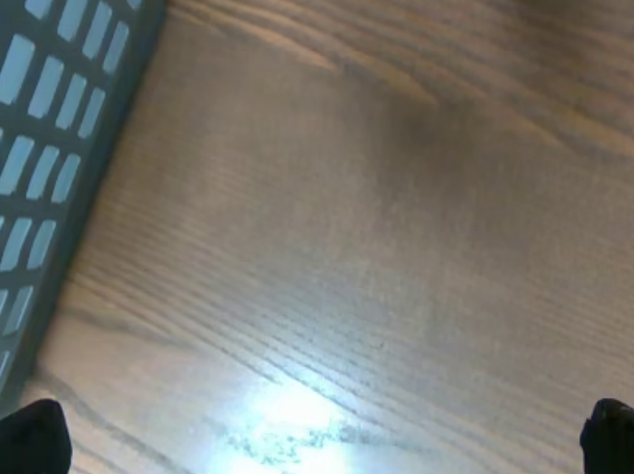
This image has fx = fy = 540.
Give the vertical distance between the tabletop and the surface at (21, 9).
13.0 centimetres

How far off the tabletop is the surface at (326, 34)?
0.0 centimetres

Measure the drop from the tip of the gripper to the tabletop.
20.9 centimetres

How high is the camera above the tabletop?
30.5 centimetres

